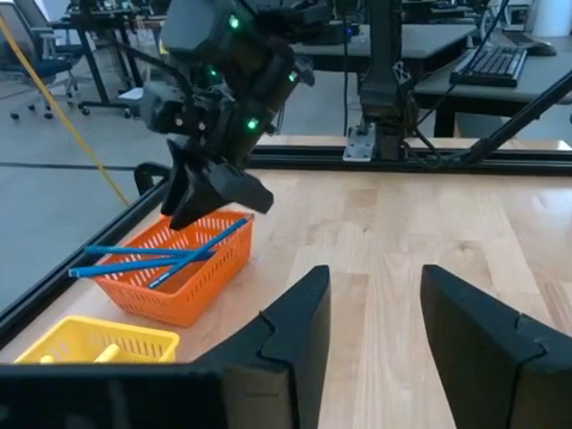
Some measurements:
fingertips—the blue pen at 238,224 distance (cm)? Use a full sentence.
The blue pen at 238,224 is located 37.0 centimeters from the end effector's fingertips.
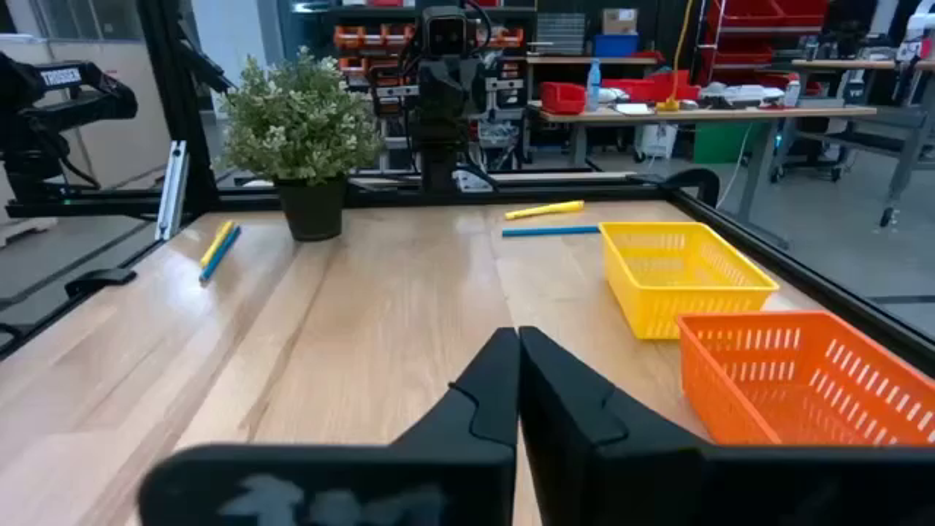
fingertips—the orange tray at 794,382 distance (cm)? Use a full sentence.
The orange tray at 794,382 is located 32.4 centimeters from the end effector's fingertips.
